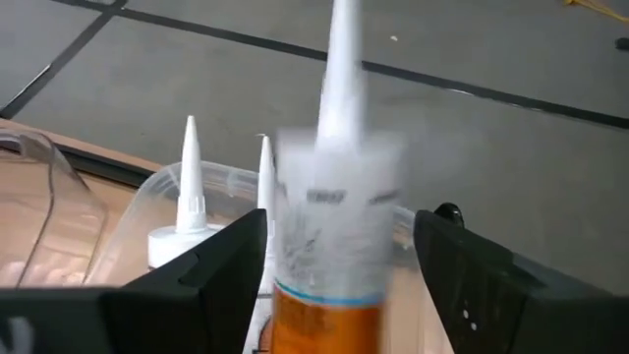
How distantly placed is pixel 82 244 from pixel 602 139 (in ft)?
6.278

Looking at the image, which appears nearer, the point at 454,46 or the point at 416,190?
the point at 416,190

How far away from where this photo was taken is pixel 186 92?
5.009ft

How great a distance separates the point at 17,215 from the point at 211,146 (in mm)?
1063

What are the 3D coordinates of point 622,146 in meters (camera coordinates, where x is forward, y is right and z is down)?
(1.408, 1.376, -0.135)

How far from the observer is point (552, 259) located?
1140mm

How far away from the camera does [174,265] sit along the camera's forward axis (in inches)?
2.65

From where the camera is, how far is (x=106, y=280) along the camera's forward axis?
12.50 inches

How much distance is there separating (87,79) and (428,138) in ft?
5.391

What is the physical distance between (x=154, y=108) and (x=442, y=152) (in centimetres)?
130.5

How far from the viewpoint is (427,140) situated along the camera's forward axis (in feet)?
4.570

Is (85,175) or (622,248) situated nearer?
(85,175)

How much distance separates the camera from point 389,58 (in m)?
1.662

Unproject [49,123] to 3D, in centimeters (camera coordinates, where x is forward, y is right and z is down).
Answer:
(141.5, -117.2, -23.7)

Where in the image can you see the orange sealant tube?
(329, 236)

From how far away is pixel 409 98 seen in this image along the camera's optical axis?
152.0cm

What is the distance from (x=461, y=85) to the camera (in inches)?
62.41
